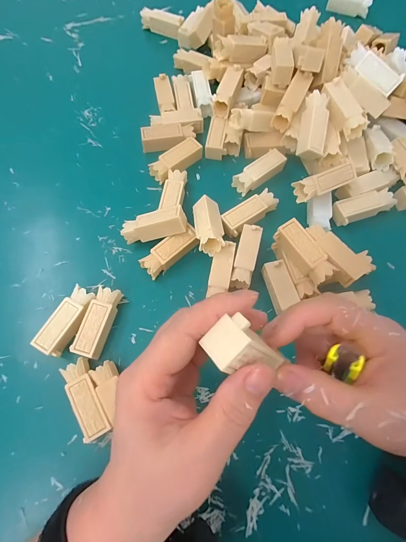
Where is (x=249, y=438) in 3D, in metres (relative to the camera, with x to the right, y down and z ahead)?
(0.037, 0.136, 0.231)

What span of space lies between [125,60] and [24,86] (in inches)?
5.47

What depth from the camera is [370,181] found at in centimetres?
30.2

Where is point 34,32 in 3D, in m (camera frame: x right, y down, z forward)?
(-0.243, -0.344, 0.412)

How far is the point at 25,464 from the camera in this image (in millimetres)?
223

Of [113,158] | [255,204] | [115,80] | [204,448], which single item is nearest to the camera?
[204,448]

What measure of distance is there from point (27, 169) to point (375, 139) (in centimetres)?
38.9

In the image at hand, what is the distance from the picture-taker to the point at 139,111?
36.2cm

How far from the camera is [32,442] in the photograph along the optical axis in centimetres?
22.8

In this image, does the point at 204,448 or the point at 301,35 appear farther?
the point at 301,35

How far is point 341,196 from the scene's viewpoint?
1.031 feet

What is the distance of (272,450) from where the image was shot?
229mm

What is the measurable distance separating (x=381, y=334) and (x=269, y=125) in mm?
250

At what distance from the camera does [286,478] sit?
0.222 m

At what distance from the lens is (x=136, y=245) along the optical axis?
293 millimetres

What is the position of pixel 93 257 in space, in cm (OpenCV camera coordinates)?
(-11.0, -1.4, 28.8)

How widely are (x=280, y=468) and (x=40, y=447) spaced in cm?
19.0

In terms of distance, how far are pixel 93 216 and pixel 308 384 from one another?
0.258m

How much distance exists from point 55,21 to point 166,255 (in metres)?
0.422

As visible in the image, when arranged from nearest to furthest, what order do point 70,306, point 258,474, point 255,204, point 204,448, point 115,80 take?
point 204,448
point 258,474
point 70,306
point 255,204
point 115,80

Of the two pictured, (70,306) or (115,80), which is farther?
(115,80)

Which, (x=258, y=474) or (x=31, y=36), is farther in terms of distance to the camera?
(x=31, y=36)

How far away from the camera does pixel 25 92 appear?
36.9cm
